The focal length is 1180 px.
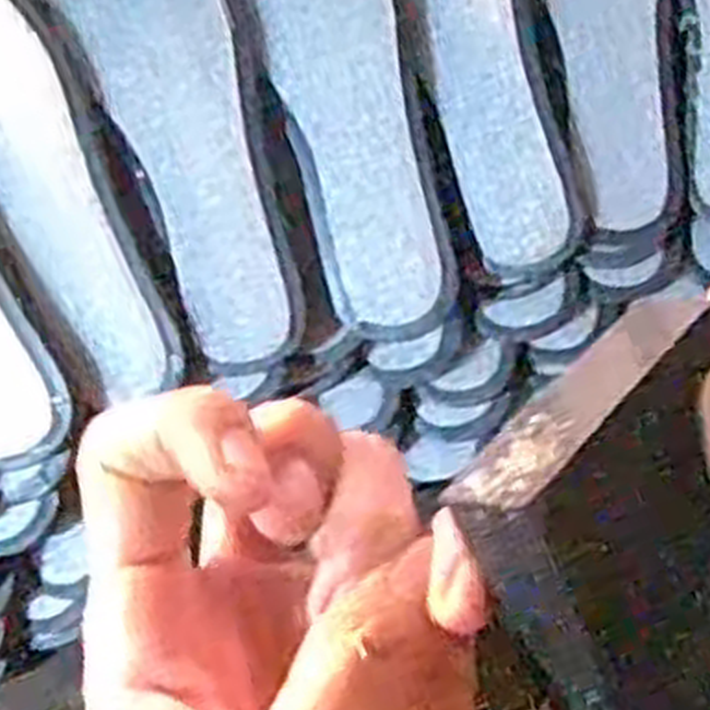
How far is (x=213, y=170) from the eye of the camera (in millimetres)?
566

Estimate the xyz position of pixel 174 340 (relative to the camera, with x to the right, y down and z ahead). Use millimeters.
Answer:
(-82, -6, 561)

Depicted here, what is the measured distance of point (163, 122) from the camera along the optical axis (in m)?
0.563

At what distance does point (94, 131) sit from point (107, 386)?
115 mm

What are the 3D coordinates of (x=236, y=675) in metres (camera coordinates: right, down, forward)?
(-0.023, 0.063, 0.233)

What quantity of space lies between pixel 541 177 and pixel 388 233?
79 mm

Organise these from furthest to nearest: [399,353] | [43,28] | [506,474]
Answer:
1. [399,353]
2. [43,28]
3. [506,474]

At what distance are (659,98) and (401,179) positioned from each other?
13.7 cm

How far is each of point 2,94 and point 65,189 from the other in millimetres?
47

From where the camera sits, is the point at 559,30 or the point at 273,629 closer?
the point at 273,629

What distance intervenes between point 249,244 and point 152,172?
54 mm

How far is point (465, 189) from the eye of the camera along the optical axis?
585 mm

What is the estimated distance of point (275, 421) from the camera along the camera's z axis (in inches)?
9.80

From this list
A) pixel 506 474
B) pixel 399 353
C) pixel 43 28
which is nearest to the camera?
pixel 506 474

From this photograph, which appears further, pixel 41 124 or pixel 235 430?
pixel 41 124

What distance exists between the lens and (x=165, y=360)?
559mm

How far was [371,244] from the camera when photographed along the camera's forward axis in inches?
22.74

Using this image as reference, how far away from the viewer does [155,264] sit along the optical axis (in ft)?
1.856

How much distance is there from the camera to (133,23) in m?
0.553

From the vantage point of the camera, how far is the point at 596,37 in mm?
580

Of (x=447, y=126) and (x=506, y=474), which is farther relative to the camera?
(x=447, y=126)

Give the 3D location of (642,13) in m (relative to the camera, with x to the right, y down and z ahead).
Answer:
(0.142, -0.168, 0.581)

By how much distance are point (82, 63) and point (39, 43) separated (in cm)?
2.0
